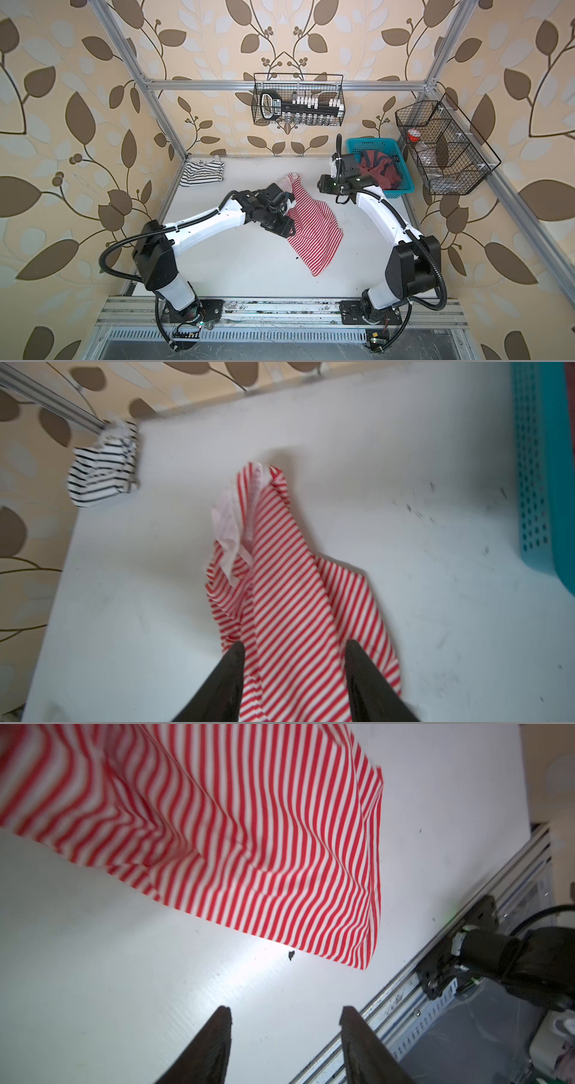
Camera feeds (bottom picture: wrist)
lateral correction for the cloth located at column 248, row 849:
Left.
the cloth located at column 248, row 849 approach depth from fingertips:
14.2 centimeters.
